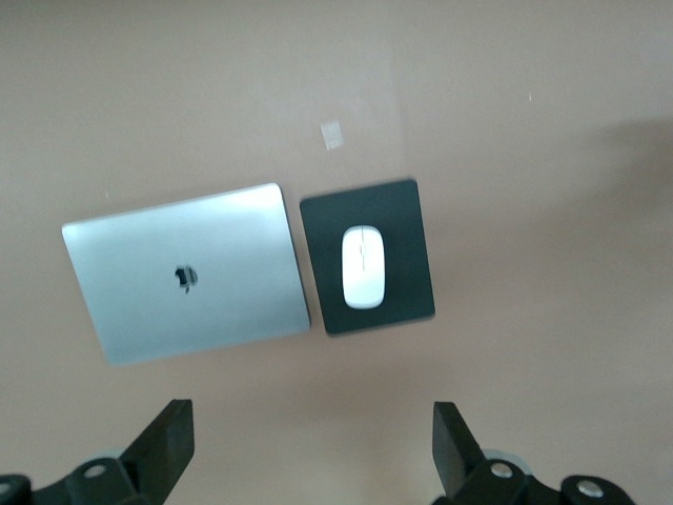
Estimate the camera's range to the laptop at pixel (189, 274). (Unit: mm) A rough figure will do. roughly 568 mm
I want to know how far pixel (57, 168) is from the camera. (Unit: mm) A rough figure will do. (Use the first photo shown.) roughly 539 mm
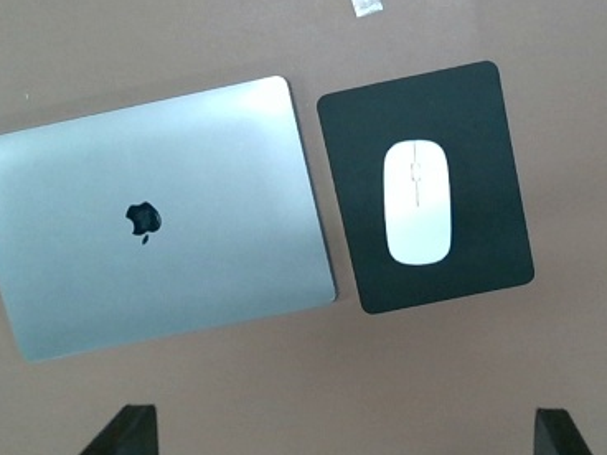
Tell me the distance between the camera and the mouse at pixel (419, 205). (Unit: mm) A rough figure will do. roughly 560 mm
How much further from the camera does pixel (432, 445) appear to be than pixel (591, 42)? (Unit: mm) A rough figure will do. roughly 103 mm
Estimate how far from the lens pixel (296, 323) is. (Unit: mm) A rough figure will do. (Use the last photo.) roughly 612 mm
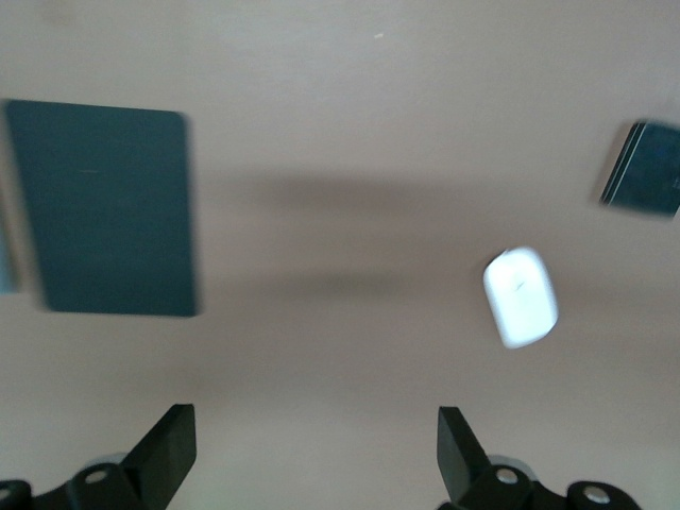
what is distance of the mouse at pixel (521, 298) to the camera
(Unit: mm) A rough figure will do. roughly 439 mm
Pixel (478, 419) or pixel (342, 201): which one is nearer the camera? pixel (342, 201)
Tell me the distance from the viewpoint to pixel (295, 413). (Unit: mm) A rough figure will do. roughly 494 mm
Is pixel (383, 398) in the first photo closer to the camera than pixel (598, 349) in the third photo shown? no
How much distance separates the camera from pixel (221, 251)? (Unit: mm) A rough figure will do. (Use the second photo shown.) roughly 599 mm
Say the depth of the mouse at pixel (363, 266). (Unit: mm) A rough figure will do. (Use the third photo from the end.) roughly 566 mm
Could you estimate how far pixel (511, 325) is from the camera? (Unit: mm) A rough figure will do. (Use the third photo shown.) roughly 448 mm
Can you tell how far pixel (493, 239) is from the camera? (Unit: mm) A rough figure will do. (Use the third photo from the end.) roughly 573 mm
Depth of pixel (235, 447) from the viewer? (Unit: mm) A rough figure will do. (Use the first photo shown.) roughly 638 mm
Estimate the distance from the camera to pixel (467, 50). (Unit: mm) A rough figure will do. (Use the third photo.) roughly 362 mm
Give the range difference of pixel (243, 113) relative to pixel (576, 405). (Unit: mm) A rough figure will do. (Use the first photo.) roughly -105 mm
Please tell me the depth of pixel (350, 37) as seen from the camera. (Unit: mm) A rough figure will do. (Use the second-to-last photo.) roughly 546 mm
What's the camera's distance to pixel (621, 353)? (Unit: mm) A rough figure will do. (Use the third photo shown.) roughly 487 mm
